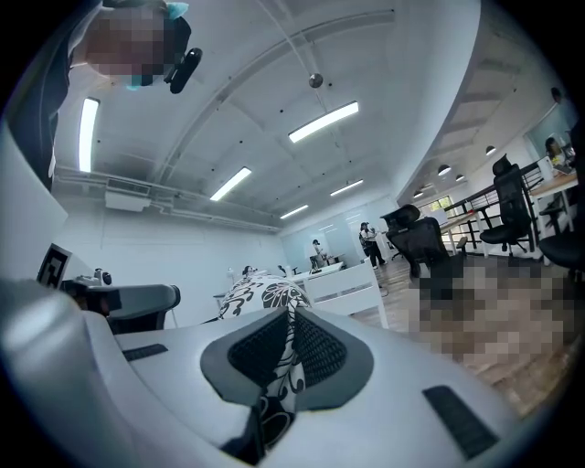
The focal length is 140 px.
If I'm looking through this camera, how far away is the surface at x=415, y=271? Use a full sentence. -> The surface at x=415, y=271 is at a depth of 1022 mm.
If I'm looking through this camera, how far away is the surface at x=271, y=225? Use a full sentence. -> The surface at x=271, y=225 is at a depth of 6091 mm.
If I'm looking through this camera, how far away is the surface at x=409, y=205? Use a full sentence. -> The surface at x=409, y=205 is at a depth of 825 mm.
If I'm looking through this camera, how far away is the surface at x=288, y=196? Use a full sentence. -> The surface at x=288, y=196 is at a depth of 5869 mm.
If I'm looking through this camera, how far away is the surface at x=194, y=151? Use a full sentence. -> The surface at x=194, y=151 is at a depth of 2290 mm.
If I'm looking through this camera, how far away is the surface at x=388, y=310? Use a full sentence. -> The surface at x=388, y=310 is at a depth of 1441 mm.
